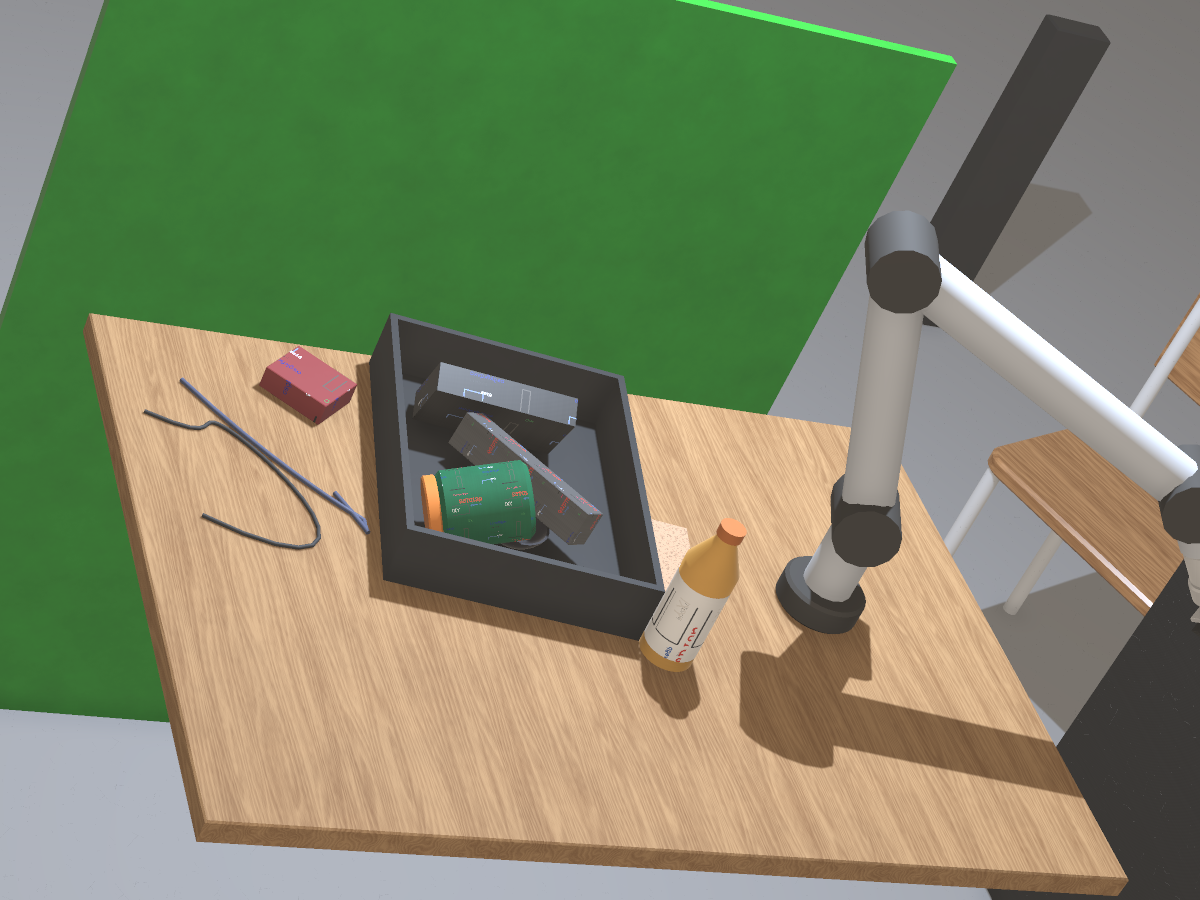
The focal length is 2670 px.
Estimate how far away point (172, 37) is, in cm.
314.1
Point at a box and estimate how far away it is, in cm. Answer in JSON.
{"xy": [546, 485], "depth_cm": 299.9}
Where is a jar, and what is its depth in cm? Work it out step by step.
Position in the image: (481, 502)
Opposite edges: (423, 512), (533, 498)
Size in pixels = √((533 - 423)² + (512 - 498)²) = 111 px
Actual size ≈ 12.0 cm
Distance from the camera = focal length · actual size / size in pixels = 2670 · 12.0 / 111 = 288.6 cm
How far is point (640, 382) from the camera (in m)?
3.71
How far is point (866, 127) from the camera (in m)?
3.52
